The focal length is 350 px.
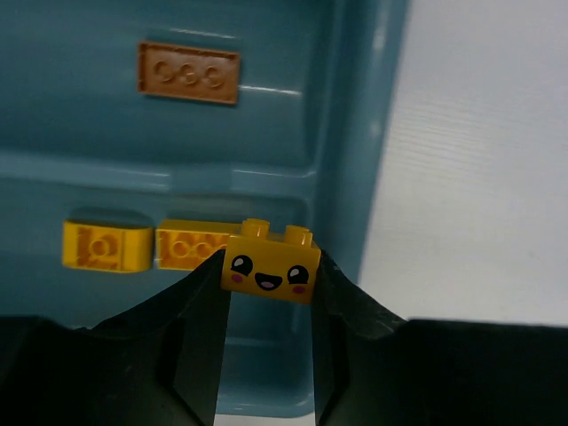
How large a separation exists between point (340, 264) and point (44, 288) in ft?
0.736

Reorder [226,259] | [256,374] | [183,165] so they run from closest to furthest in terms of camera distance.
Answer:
[226,259] < [183,165] < [256,374]

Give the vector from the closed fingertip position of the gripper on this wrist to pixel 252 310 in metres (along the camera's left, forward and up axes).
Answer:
(0.015, 0.106, -0.051)

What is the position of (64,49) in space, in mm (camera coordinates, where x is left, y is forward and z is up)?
(141, 223, 110)

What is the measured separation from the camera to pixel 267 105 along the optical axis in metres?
0.236

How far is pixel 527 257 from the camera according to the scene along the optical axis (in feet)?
0.937

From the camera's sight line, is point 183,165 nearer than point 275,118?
Yes

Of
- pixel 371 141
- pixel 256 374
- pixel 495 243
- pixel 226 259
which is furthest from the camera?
pixel 495 243

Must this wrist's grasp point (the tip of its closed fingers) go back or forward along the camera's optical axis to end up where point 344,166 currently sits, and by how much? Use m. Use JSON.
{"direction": "forward", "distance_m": 0.018}

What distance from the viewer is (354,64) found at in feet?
0.525

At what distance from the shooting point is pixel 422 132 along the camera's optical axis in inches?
10.05

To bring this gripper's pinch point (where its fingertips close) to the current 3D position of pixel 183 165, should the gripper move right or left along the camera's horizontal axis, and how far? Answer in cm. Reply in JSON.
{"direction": "left", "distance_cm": 4.7}

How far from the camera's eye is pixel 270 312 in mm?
253

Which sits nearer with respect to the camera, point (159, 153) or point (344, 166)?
point (344, 166)

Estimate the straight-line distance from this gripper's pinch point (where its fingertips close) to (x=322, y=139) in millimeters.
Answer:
81

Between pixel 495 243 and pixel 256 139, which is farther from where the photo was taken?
pixel 495 243

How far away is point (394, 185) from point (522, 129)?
0.104m

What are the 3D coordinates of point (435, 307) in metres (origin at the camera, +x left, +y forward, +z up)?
(-0.132, 0.294, -0.076)

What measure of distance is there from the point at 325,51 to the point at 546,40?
17.2 cm

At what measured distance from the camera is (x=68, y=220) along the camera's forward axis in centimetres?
24.3

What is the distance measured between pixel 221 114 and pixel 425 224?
0.176m

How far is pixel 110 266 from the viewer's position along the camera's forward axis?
0.796 ft

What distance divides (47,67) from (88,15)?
0.145ft

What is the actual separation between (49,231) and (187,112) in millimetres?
137

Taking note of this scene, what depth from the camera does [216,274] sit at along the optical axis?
4.61 inches

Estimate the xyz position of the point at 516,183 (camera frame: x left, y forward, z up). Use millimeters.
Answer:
(-185, 268, 27)

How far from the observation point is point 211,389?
108mm
